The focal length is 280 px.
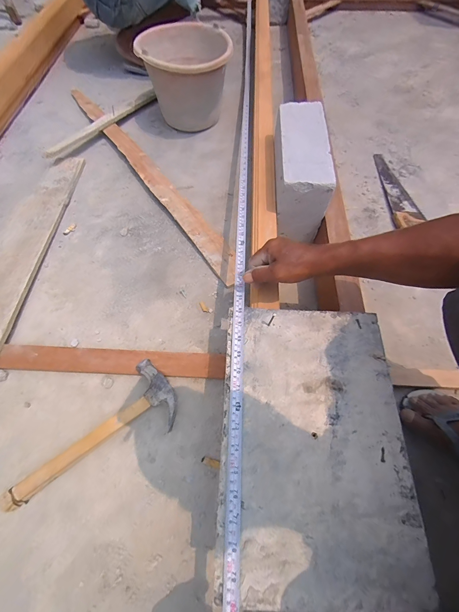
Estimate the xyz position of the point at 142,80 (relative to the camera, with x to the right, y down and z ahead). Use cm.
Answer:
(-34.3, -88.6, 110.0)

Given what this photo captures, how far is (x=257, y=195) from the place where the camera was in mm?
625

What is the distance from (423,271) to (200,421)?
1.378 ft

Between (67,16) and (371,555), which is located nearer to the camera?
(371,555)

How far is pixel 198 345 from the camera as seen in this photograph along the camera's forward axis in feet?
1.90

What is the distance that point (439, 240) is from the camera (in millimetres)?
315

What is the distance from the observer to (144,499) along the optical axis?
0.46m

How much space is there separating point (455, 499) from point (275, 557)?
344mm

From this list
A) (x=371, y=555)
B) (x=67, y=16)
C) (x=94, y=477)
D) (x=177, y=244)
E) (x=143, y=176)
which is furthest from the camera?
(x=67, y=16)

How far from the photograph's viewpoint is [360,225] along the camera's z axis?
0.74m

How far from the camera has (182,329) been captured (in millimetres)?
599

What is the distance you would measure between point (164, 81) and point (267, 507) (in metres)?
1.08

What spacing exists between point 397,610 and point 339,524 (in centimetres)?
8.5

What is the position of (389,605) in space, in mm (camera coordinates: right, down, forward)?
(169, 316, 295)

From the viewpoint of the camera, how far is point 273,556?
316 millimetres

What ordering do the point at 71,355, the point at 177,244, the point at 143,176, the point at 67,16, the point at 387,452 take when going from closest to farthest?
the point at 387,452
the point at 71,355
the point at 177,244
the point at 143,176
the point at 67,16

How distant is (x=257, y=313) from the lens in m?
0.46

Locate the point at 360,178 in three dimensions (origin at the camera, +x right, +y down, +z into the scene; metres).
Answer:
(0.389, -0.379, 0.834)

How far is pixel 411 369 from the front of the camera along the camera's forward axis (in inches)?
21.35

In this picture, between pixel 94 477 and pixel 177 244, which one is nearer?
pixel 94 477

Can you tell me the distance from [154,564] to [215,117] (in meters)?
1.13

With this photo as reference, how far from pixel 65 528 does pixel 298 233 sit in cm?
69.2

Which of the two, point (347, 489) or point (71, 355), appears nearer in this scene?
point (347, 489)
